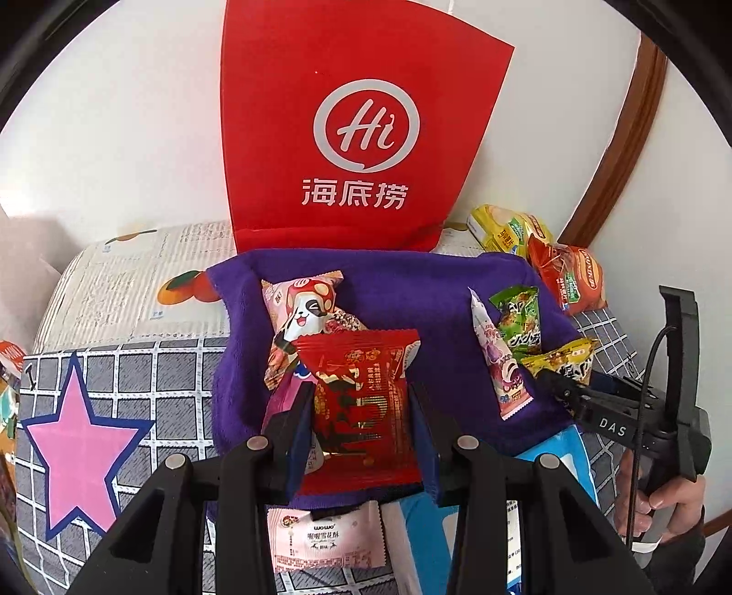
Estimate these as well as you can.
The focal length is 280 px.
Compute the depth of the spot at (x=169, y=293) in camera coordinates. In millimetres, please. 240 mm.
Distance between the spot at (x=315, y=257) and the spot at (x=169, y=293) please
In millimetres, please. 159 mm.
Estimate the real-world distance between the spot at (x=259, y=438) and the spot at (x=524, y=121). In millimetres, please. 499 mm.
What depth would a depth sensor at the camera report for the spot at (x=581, y=453)? In millimetres, please. 145 mm.
Say the depth of the spot at (x=315, y=257). In millimetres, please. 254 mm.
Between the spot at (x=443, y=161) and the spot at (x=241, y=528), which is further from where the shot was taken? The spot at (x=443, y=161).
The spot at (x=241, y=528) to the spot at (x=443, y=161), how far? In millimetres, please. 276 mm.
What depth does the camera see the spot at (x=259, y=438) at? In millimetres, please. 77 mm.
